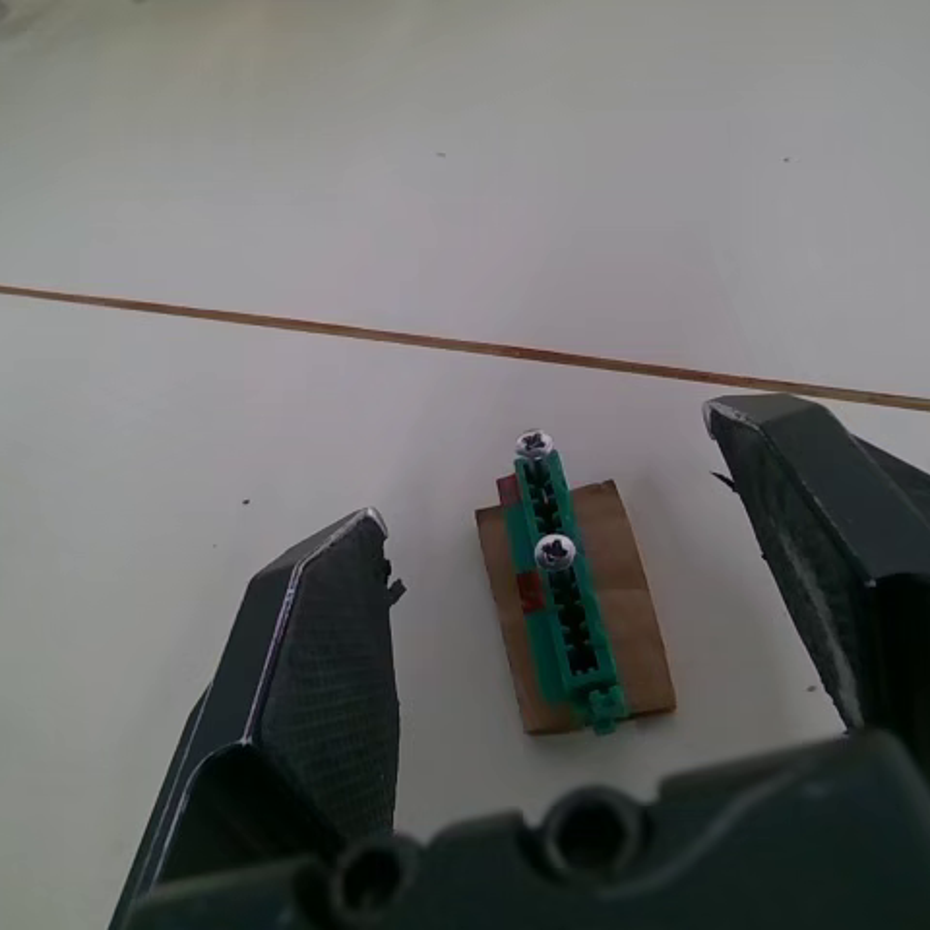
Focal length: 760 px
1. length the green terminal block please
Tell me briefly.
It comes to about 4.6 cm.
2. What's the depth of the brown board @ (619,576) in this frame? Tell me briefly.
I'd say 12.2 cm.
